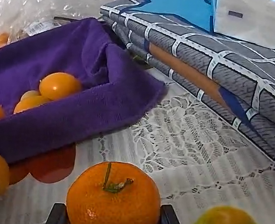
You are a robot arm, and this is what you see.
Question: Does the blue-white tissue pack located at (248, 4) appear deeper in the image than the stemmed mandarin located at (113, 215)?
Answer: yes

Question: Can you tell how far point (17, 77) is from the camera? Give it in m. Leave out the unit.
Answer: 0.318

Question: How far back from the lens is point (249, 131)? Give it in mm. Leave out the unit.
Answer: 171

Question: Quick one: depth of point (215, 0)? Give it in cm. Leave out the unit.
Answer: 26.2

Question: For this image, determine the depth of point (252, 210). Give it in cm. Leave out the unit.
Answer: 13.4

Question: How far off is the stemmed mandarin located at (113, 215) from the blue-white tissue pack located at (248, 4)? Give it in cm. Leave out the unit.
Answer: 23.4

